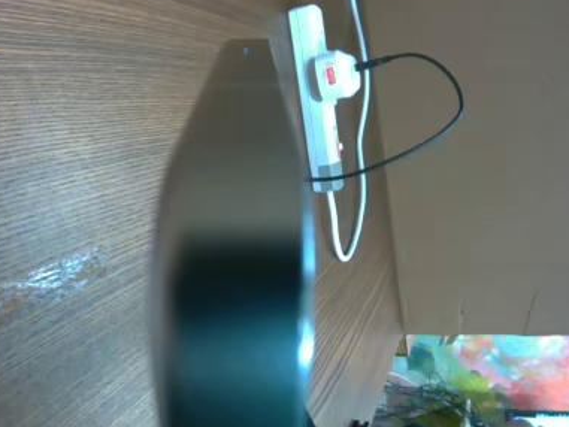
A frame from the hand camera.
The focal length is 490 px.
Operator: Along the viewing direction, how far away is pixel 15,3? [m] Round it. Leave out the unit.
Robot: 0.21
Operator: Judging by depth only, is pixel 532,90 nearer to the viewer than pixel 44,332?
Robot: No
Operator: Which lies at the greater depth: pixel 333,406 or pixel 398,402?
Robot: pixel 398,402
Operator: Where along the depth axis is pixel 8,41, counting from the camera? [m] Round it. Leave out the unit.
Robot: 0.21
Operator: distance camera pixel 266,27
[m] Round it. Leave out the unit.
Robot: 0.47
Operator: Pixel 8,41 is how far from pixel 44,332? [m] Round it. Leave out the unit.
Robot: 0.13
